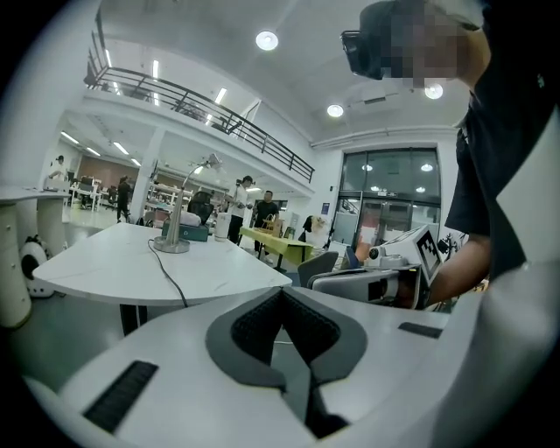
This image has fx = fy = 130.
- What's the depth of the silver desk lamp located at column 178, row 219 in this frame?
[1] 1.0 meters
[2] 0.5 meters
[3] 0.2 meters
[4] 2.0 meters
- [2] 0.5 meters
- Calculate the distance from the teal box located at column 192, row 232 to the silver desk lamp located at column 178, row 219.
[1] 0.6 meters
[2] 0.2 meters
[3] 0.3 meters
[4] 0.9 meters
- [2] 0.2 meters
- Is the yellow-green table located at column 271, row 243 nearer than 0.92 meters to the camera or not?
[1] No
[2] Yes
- [1] No
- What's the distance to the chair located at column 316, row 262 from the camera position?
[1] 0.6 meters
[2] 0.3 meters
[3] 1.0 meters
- [3] 1.0 meters
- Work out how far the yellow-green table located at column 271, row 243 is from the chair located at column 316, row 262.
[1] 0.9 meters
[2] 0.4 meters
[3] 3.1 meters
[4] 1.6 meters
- [1] 0.9 meters
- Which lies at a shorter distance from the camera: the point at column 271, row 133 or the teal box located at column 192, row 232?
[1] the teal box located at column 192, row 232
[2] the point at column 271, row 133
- [1] the teal box located at column 192, row 232
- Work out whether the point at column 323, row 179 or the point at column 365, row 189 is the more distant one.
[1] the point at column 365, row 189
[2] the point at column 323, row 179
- [2] the point at column 323, row 179
